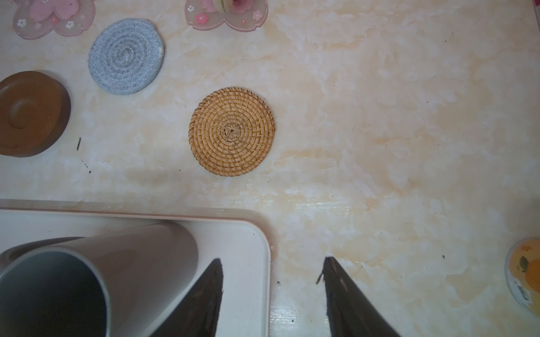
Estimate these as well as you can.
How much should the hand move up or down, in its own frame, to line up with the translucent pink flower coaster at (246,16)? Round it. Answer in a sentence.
The gripper's vertical error to the translucent pink flower coaster at (246,16), expressed in its own frame, is 14 centimeters up.
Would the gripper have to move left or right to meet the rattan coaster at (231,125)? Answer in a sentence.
The lateral correction needed for the rattan coaster at (231,125) is to the left.
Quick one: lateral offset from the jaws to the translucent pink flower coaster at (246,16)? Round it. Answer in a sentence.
The left/right displacement of the translucent pink flower coaster at (246,16) relative to the tool tip is 3 centimeters to the left.
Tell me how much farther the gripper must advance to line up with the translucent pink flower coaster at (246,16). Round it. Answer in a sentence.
Along the gripper's pointing direction, the translucent pink flower coaster at (246,16) lies ahead of the fingertips by 26 centimeters.
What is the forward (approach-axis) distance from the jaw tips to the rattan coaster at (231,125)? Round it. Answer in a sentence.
Counting only the direction the gripper points, the rattan coaster at (231,125) is ahead of the jaw tips by 17 centimeters.
